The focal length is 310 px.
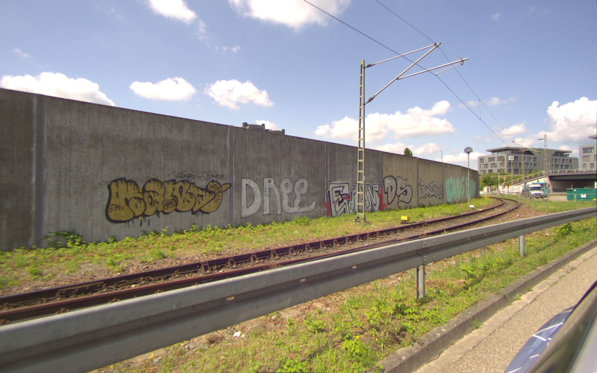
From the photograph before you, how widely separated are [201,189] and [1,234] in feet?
18.3

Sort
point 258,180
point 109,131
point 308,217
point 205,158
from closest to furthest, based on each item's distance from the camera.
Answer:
point 109,131 < point 205,158 < point 258,180 < point 308,217

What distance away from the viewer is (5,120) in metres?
7.89

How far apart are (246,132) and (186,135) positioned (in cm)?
264

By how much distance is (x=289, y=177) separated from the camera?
48.2 feet

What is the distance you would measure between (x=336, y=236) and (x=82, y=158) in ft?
27.1

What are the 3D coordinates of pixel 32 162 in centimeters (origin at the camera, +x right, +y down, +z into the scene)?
(-701, -52, 825)

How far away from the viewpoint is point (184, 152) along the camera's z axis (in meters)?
11.2

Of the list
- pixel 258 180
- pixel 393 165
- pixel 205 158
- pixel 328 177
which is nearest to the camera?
pixel 205 158

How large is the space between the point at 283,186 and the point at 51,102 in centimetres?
889

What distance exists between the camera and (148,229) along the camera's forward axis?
1025 centimetres

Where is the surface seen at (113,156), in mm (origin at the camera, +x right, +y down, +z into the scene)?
(-5617, -785, 9600)

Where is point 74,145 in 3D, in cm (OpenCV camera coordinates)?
(-633, -103, 890)

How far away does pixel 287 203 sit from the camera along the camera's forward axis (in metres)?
14.6

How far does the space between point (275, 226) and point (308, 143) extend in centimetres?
494

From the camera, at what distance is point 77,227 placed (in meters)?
8.90

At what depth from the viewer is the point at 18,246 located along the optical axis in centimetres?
801

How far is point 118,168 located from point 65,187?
4.79 ft

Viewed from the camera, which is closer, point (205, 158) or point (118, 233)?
point (118, 233)

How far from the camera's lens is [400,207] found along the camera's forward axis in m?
22.6

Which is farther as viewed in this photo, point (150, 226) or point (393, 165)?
point (393, 165)

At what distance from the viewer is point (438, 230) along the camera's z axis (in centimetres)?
1121

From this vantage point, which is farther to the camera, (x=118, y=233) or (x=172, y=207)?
(x=172, y=207)
